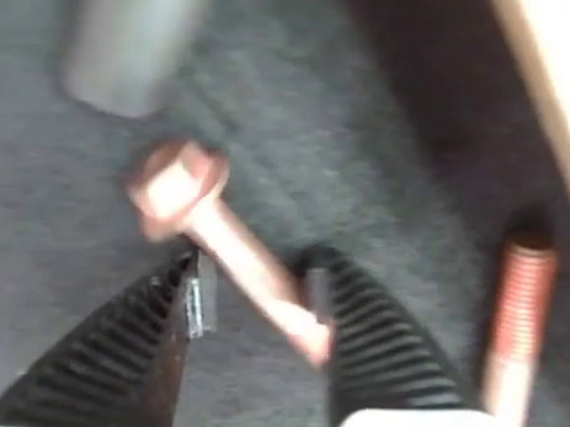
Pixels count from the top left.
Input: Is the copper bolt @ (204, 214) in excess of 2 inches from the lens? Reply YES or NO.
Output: YES
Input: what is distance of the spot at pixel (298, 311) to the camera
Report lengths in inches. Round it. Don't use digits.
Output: Five inches
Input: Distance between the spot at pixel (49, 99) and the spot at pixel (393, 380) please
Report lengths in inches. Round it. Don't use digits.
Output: Three inches
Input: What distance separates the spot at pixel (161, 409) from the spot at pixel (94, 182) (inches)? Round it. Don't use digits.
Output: Two inches
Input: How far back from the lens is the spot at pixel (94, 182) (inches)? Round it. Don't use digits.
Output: Four inches
